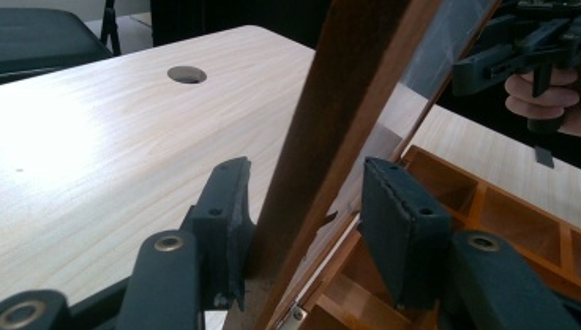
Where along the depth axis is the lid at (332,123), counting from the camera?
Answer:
approx. 0.055 meters
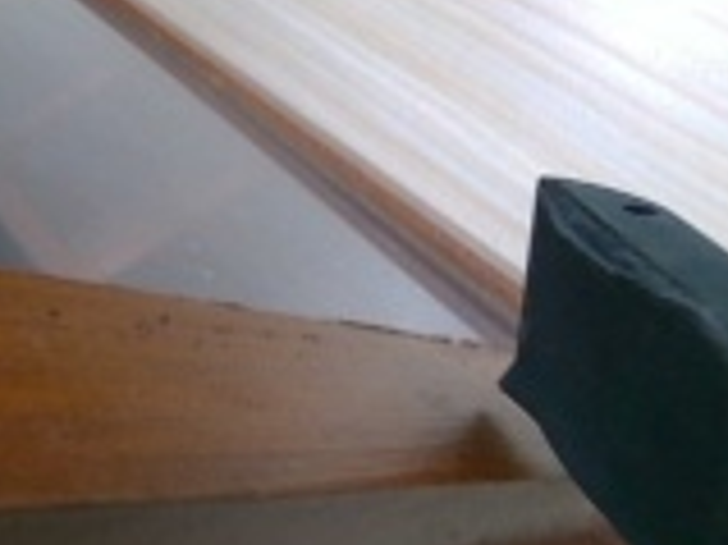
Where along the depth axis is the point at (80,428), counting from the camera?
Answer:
approx. 0.071 meters
